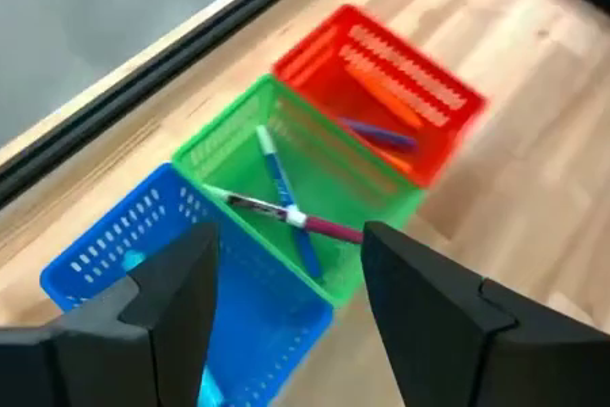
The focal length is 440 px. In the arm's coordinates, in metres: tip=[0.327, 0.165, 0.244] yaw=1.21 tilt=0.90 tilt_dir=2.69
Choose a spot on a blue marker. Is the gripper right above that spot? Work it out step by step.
Blue marker: pixel (285, 189)
Going straight down, the gripper lands at: (235, 365)
Error right in the picture ≈ 0.035 m
Error up in the picture ≈ 0.130 m
Picture right, in the arm's axes = (cos(yaw), sin(yaw)) = (cos(1.21), sin(1.21)) = (0.353, 0.936)
Picture up, in the arm's axes = (-sin(yaw), cos(yaw)) = (-0.936, 0.353)
Move = error right × picture right + error up × picture up = 0.035 × (0.353, 0.936) + 0.130 × (-0.936, 0.353) = (-0.109, 0.079) m
New position = tip + move = (0.327, 0.165) + (-0.109, 0.079) = (0.218, 0.244) m
Distance to move = √((-0.109)² + 0.079²) = 0.135 m
Lined up (within 0.02 m)? 0.135 ≥ 0.02, so no
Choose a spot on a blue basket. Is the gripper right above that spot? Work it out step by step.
Blue basket: pixel (273, 316)
Going straight down, the gripper lands at: (235, 365)
Error right in the picture ≈ 0.027 m
Error up in the picture ≈ 0.034 m
Picture right, in the arm's axes = (cos(yaw), sin(yaw)) = (cos(1.21), sin(1.21)) = (0.353, 0.936)
Picture up, in the arm's axes = (-sin(yaw), cos(yaw)) = (-0.936, 0.353)
Move = error right × picture right + error up × picture up = 0.027 × (0.353, 0.936) + 0.034 × (-0.936, 0.353) = (-0.022, 0.037) m
New position = tip + move = (0.327, 0.165) + (-0.022, 0.037) = (0.305, 0.202) m
Distance to move = √((-0.022)² + 0.037²) = 0.043 m
Lined up (within 0.02 m)? 0.043 ≥ 0.02, so no
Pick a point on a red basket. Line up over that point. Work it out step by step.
Red basket: pixel (351, 45)
Going straight down, the gripper lands at: (235, 365)
Error right in the picture ≈ 0.098 m
Error up in the picture ≈ 0.274 m
Picture right, in the arm's axes = (cos(yaw), sin(yaw)) = (cos(1.21), sin(1.21)) = (0.353, 0.936)
Picture up, in the arm's axes = (-sin(yaw), cos(yaw)) = (-0.936, 0.353)
Move = error right × picture right + error up × picture up = 0.098 × (0.353, 0.936) + 0.274 × (-0.936, 0.353) = (-0.222, 0.188) m
New position = tip + move = (0.327, 0.165) + (-0.222, 0.188) = (0.105, 0.353) m
Distance to move = √((-0.222)² + 0.188²) = 0.291 m
Lined up to begin with (within 0.02 m)? 0.291 ≥ 0.02, so no
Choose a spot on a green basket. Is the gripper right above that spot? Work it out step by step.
Green basket: pixel (351, 190)
Going straight down, the gripper lands at: (235, 365)
Error right in the picture ≈ 0.092 m
Error up in the picture ≈ 0.135 m
Picture right, in the arm's axes = (cos(yaw), sin(yaw)) = (cos(1.21), sin(1.21)) = (0.353, 0.936)
Picture up, in the arm's axes = (-sin(yaw), cos(yaw)) = (-0.936, 0.353)
Move = error right × picture right + error up × picture up = 0.092 × (0.353, 0.936) + 0.135 × (-0.936, 0.353) = (-0.094, 0.134) m
New position = tip + move = (0.327, 0.165) + (-0.094, 0.134) = (0.233, 0.299) m
Distance to move = √((-0.094)² + 0.134²) = 0.164 m
Lined up (within 0.02 m)? 0.164 ≥ 0.02, so no
